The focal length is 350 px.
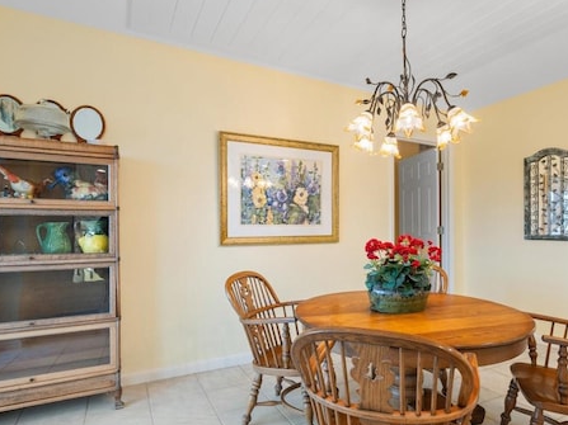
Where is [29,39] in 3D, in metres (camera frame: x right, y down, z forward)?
(-1.70, -1.16, 2.65)

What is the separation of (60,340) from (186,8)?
233 cm

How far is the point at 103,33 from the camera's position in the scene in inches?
111

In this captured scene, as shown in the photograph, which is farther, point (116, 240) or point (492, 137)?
point (492, 137)

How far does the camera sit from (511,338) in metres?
1.27

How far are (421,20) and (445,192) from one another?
2253 mm

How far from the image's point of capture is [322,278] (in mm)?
3403

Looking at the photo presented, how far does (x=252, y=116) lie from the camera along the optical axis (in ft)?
10.5

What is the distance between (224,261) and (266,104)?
146 centimetres

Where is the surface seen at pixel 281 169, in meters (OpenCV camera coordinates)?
(0.00, -0.39, 3.28)

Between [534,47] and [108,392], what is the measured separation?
4.09 m

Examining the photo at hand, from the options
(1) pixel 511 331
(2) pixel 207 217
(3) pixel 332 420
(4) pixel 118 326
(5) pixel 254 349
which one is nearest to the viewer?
(3) pixel 332 420

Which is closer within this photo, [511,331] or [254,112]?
[511,331]

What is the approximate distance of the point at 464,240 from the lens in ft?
13.7

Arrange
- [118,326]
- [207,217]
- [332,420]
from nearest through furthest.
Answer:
[332,420], [118,326], [207,217]

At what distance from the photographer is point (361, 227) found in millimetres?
3623

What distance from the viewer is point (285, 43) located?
2.89m

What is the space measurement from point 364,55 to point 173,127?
1.70m

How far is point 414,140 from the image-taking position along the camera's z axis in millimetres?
3847

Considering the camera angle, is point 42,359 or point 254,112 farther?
point 254,112

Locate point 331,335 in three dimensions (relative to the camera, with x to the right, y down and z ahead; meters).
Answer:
(0.14, 0.35, 0.96)

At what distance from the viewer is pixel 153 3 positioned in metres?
2.50

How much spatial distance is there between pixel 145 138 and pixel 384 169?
234 centimetres
